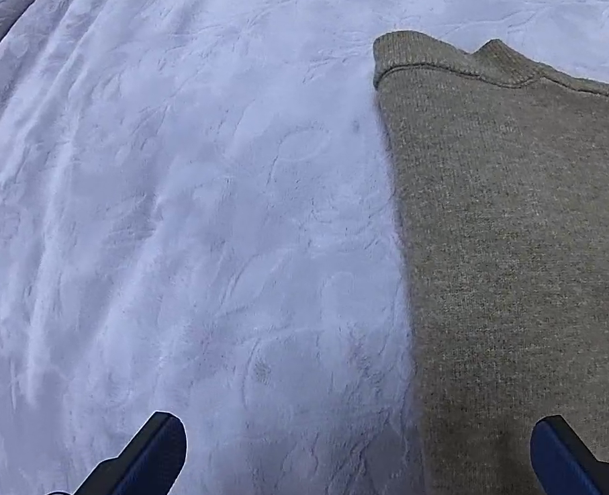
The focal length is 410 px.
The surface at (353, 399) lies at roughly 18 cm from the camera.
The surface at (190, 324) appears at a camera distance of 21 cm.
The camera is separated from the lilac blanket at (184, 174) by 23 cm.
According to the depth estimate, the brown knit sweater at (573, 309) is 14 cm from the camera.
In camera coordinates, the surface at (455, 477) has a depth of 13 cm.
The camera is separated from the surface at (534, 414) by 13 cm.
